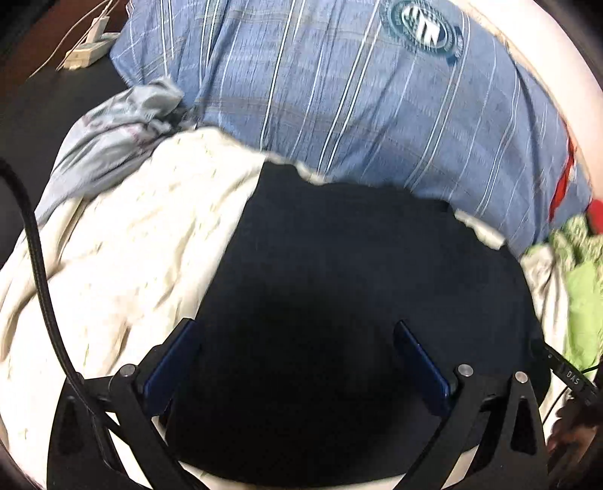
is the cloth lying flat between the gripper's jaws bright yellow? no, it's black
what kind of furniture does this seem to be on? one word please bed
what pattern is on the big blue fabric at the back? it has thin pale stripes running along it.
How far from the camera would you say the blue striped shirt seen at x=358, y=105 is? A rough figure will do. Roughly 27 centimetres from the viewpoint.
